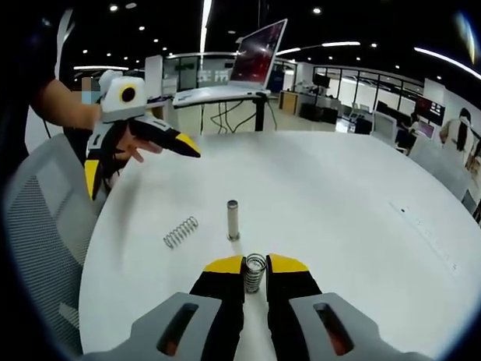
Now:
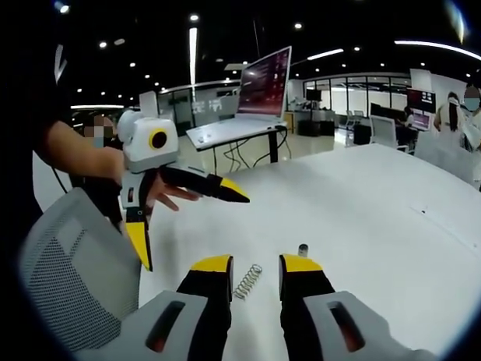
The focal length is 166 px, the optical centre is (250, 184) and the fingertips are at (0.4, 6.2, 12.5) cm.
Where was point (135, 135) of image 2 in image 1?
[109, 90]
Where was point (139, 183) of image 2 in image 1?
[106, 131]
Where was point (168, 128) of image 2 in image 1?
[137, 84]
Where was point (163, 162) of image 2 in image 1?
[130, 115]
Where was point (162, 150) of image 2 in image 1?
[130, 103]
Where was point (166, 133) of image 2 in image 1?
[134, 89]
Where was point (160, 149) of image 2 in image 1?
[129, 103]
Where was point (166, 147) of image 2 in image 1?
[135, 102]
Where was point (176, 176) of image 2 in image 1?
[141, 129]
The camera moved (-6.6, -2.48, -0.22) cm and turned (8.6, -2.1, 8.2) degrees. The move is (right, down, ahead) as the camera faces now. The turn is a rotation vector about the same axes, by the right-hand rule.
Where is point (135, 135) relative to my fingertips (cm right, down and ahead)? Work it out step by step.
Same point in image 1: (109, 90)
Lens distortion: too large to triangulate
Depth ~ 16.1 cm
Right of the camera ~ -14.0 cm
Down from the camera ~ -6.0 cm
From the fingertips = (right, down, depth) - fingertips = (-14.0, -6.0, 16.1) - (0.4, 6.2, 12.5) = (-14.4, -12.2, 3.6) cm
Between the fingers? no
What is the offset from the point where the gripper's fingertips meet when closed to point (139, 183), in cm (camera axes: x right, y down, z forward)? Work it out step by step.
Same point in image 1: (106, 131)
Lens distortion: too large to triangulate
Depth ~ 17.0 cm
Right of the camera ~ -13.5 cm
Down from the camera ~ -0.1 cm
From the fingertips = (right, down, depth) - fingertips = (-13.5, -0.1, 17.0) - (0.4, 6.2, 12.5) = (-13.9, -6.3, 4.5) cm
Between the fingers? no
